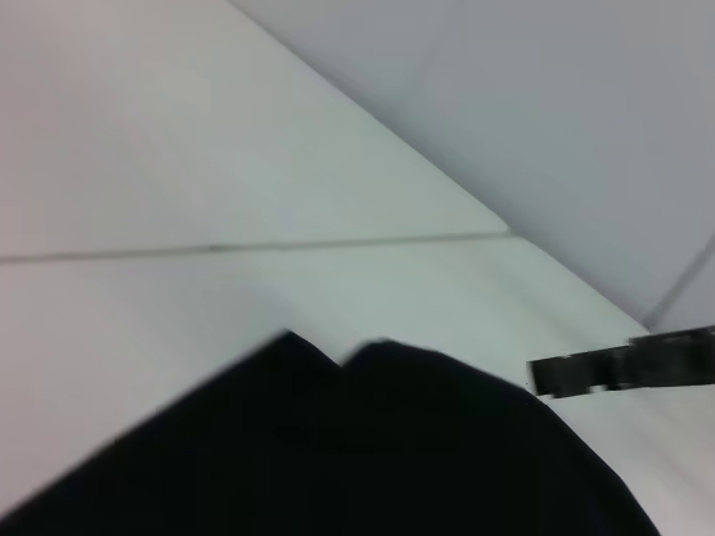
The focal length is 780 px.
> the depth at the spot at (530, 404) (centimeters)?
roughly 48 cm
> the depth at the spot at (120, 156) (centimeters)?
roughly 50 cm
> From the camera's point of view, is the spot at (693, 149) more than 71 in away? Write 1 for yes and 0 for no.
0
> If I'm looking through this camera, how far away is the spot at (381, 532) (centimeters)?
roughly 33 cm
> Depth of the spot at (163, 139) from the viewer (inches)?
roughly 22 in
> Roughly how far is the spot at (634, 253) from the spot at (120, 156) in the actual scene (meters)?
roughly 0.55 m
